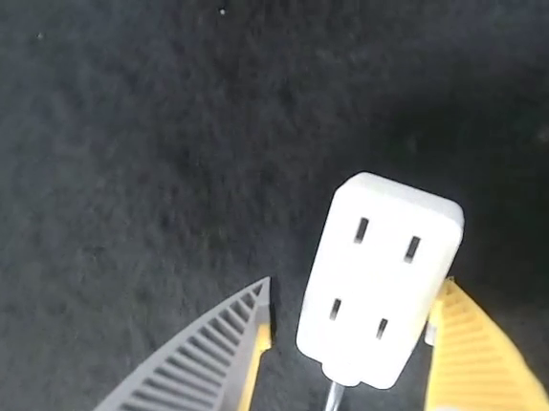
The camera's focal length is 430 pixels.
What would you say the width of the small white plug seen at x=389, y=243 is? Round it. Tell me briefly.
Answer: About 1 in.
Find the distance between the small white plug seen at x=389, y=243 and the camera. Round it. Tell me briefly.
Answer: Close to 4 in.
